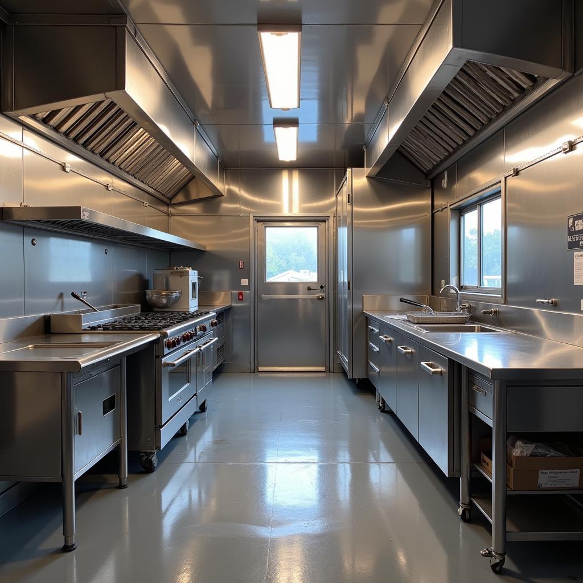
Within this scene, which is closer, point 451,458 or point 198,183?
point 451,458

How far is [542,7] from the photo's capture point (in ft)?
7.53

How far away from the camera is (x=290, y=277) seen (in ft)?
19.3

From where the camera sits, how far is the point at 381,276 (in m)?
4.74

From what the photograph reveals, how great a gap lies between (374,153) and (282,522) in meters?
3.39

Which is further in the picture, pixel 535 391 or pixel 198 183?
pixel 198 183

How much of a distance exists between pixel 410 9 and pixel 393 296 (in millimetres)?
2852

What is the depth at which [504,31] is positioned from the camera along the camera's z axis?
2.22 metres

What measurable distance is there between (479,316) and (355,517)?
195cm

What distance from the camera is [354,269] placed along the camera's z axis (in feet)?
15.4

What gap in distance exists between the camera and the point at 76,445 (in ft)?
6.64

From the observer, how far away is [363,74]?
323cm

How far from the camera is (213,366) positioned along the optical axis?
4.69m

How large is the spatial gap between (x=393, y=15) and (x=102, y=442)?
2877 mm

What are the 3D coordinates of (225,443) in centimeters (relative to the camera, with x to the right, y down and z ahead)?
(-50, 114, 327)

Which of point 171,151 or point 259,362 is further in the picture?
point 259,362

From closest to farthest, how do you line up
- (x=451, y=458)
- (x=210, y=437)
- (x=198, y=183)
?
(x=451, y=458), (x=210, y=437), (x=198, y=183)

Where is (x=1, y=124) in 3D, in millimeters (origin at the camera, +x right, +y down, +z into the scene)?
(-1619, -931, 2436)

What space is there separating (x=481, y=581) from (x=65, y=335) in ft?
8.55

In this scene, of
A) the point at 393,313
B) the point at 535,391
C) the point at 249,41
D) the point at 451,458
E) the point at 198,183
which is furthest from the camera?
the point at 198,183

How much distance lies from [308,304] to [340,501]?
3.61m

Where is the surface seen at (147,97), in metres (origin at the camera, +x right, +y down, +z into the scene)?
(-0.93, -1.25, 2.80)

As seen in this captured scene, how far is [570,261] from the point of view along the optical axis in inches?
92.6
